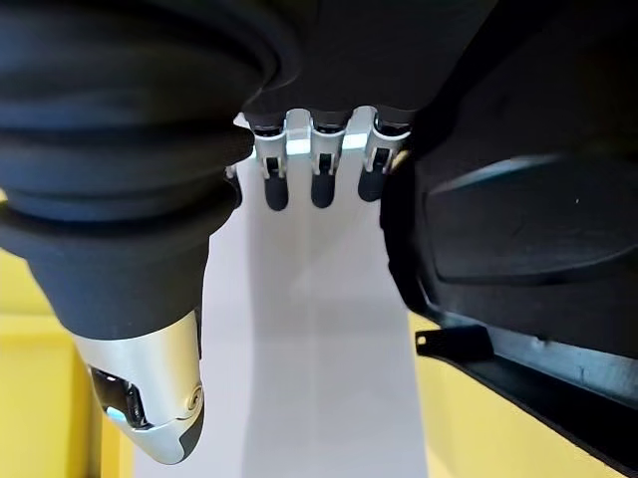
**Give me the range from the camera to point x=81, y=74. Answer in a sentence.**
The photo places point x=81, y=74 at a depth of 4.7cm.

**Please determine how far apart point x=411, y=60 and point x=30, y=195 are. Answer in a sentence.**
In the real scene, point x=411, y=60 and point x=30, y=195 are separated by 8.6cm, point to point.

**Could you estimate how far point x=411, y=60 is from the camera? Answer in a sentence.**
The estimated depth of point x=411, y=60 from the camera is 7.5cm.

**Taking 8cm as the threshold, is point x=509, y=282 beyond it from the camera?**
yes

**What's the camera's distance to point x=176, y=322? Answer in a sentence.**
From where the picture was taken, point x=176, y=322 is about 8.9cm away.

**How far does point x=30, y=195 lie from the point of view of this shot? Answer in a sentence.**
The range from the camera to point x=30, y=195 is 5.9cm.

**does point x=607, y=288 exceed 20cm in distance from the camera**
no

